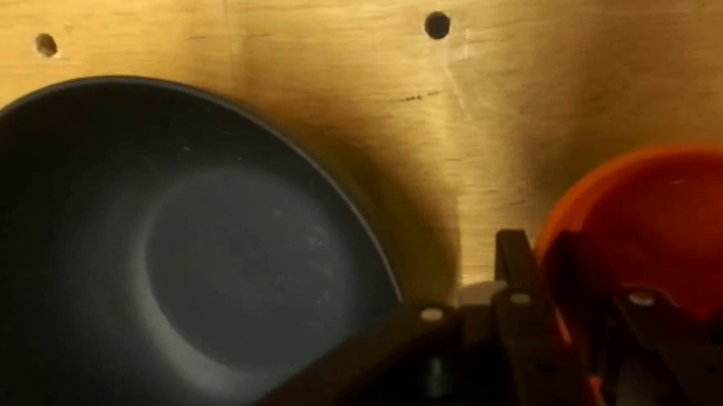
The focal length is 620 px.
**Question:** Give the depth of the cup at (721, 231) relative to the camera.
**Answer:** around 18.2 centimetres

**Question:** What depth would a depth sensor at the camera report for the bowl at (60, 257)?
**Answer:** around 25.9 centimetres

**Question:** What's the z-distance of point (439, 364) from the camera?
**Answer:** around 11.5 centimetres

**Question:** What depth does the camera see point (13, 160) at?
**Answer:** around 22.1 centimetres

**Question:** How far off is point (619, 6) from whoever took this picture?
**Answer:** around 20.2 centimetres

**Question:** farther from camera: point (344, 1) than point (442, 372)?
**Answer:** yep

